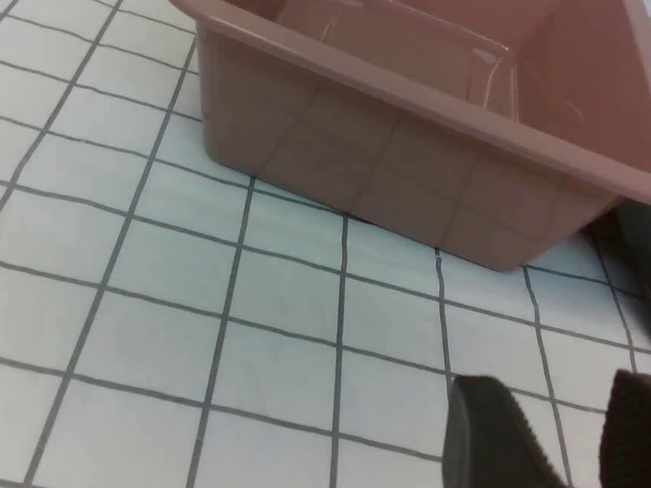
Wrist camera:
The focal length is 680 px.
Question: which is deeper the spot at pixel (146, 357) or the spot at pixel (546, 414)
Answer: The spot at pixel (546, 414), I'd say.

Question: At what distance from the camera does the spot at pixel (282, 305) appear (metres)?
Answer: I'd say 0.272 metres.

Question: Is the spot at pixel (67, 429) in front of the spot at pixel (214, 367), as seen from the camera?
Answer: yes

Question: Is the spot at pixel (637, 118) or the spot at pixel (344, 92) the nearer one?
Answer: The spot at pixel (344, 92), by the look of it.

